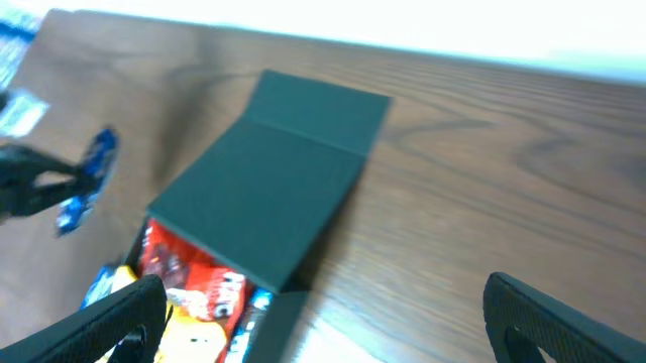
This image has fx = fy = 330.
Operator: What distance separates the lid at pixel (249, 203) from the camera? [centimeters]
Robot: approx. 36.9 cm
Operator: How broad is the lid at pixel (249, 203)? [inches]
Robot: approx. 10.0 in
